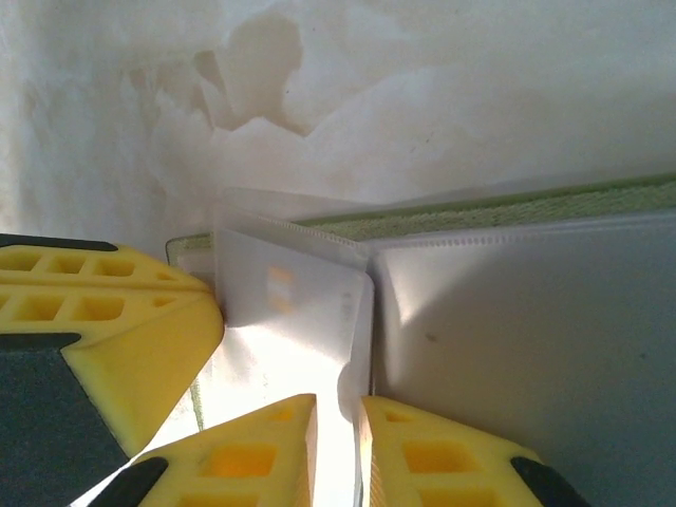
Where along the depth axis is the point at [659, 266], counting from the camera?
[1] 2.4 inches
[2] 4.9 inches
[1]
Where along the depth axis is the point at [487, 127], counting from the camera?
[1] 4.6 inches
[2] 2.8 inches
[2]
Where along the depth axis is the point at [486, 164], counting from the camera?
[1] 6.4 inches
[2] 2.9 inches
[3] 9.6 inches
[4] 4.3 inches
[2]
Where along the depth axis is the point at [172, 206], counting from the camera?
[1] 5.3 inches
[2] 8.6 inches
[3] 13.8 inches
[1]
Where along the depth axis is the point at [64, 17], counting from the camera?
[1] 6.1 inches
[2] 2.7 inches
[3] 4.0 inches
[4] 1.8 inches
[1]
